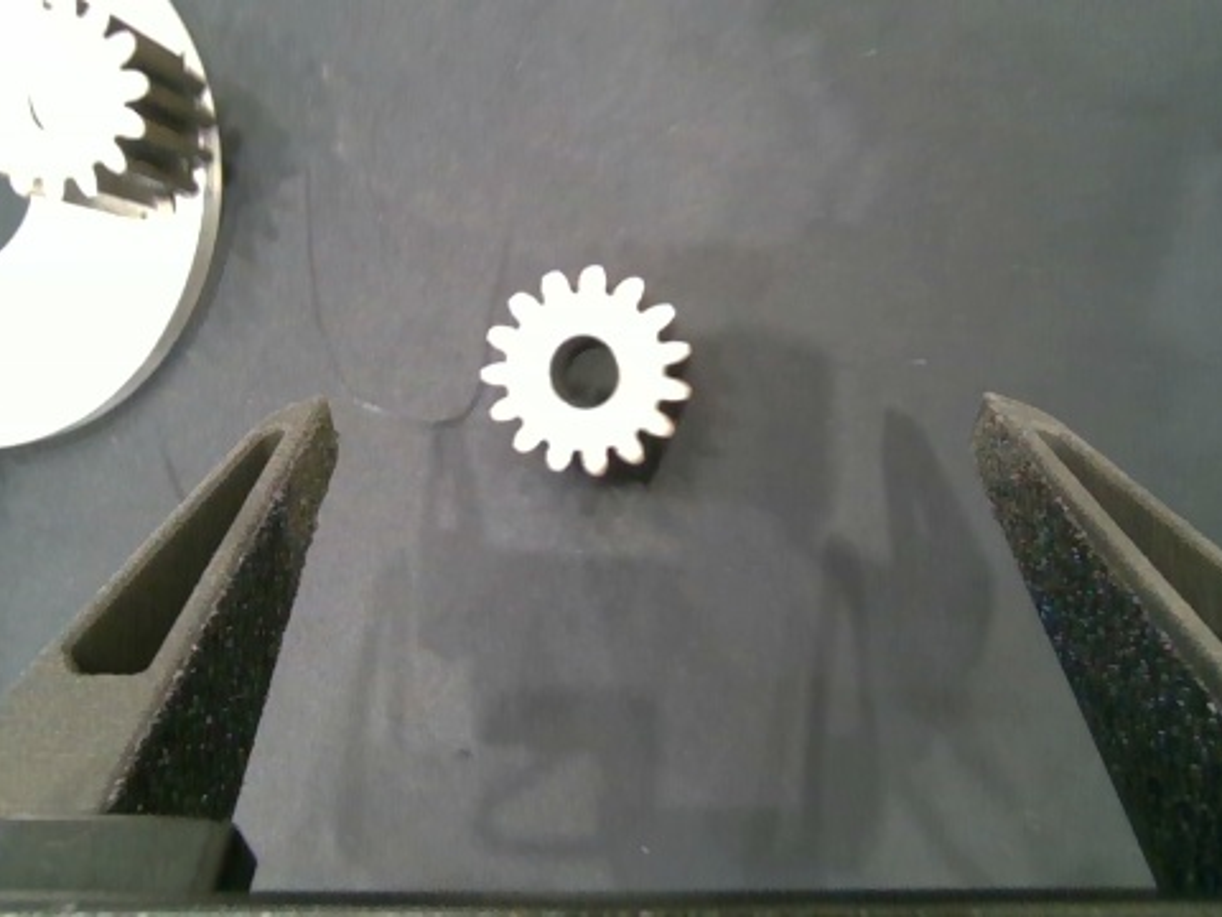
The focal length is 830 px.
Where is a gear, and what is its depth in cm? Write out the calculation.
Location: (584, 317)
Edges: (562, 273), (610, 455)
Size in the image = √((610 - 562)² + (455 - 273)²) = 188 px
Real size ≈ 3.7 cm
Distance = focal length · real size / size in the image = 830 · 3.7 / 188 = 16.3 cm
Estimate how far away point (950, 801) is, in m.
0.189
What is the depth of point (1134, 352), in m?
0.174
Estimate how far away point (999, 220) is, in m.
0.175
